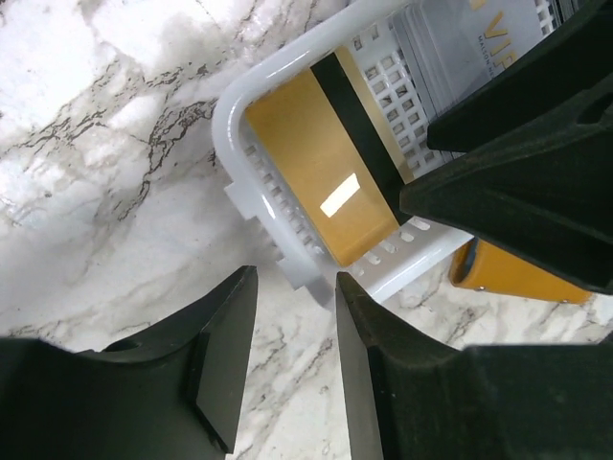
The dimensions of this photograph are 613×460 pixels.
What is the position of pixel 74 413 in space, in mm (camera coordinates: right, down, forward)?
(-28, 21, 44)

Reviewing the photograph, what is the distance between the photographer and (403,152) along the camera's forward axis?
0.18 m

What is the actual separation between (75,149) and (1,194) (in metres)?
0.03

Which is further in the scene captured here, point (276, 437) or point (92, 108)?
point (276, 437)

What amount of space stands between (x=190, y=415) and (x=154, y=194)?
112 millimetres

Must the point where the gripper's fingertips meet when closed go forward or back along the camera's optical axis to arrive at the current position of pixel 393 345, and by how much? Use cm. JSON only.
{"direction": "back", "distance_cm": 7.3}

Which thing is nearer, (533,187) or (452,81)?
(533,187)

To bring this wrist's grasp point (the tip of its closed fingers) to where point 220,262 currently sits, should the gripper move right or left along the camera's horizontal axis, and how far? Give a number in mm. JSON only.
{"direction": "left", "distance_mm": 36}

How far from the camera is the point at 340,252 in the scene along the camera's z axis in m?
0.18

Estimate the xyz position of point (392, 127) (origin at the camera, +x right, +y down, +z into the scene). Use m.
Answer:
(0.039, -0.050, 0.177)

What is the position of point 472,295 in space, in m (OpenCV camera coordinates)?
(0.102, 0.038, 0.234)

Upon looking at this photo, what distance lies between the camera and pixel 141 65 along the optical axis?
15.0cm

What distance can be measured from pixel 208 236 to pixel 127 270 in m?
0.04

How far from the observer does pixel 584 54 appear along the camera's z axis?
0.441 ft

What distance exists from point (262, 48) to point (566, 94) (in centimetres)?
12.5

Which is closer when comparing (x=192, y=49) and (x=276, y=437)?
(x=192, y=49)

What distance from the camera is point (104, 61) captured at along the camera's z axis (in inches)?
5.74

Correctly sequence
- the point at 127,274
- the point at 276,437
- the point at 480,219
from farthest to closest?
1. the point at 276,437
2. the point at 127,274
3. the point at 480,219

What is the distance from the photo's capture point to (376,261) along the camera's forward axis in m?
0.18

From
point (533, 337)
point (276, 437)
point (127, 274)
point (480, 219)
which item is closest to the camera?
point (480, 219)

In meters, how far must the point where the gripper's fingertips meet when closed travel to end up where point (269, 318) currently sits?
0.05

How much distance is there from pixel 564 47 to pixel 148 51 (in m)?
0.16

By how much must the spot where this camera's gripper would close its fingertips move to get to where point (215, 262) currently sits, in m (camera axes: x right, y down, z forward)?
(-0.038, -0.006, 0.030)

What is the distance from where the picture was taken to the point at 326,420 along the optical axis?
0.22m

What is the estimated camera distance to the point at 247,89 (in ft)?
0.41

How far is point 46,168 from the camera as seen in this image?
0.488ft

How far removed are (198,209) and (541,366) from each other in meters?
0.16
